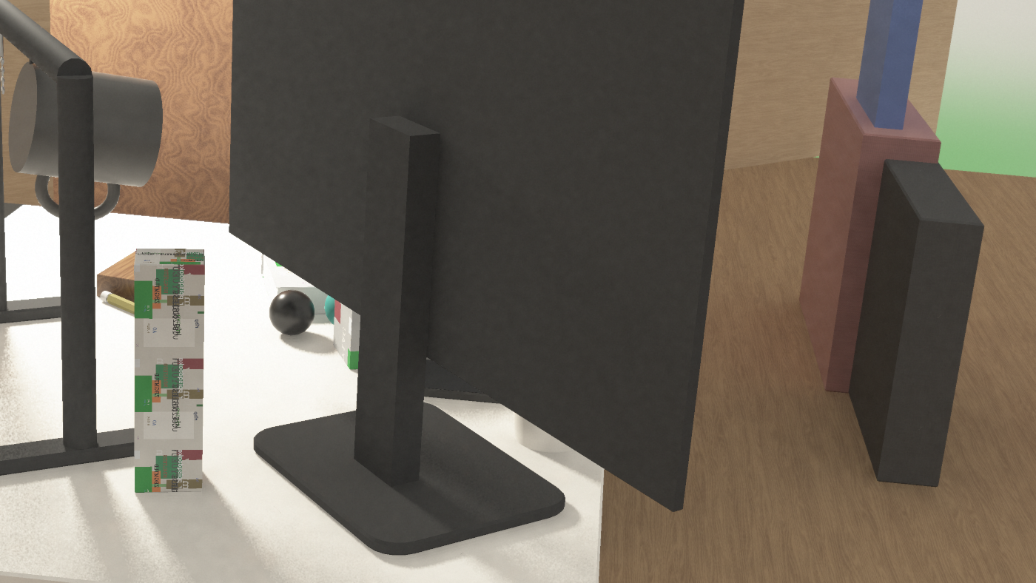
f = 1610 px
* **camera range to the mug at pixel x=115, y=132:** 1.26 m
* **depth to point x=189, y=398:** 1.17 m
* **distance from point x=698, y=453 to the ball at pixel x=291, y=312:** 1.98 m
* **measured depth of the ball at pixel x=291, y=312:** 1.49 m
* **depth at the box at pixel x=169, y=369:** 1.16 m
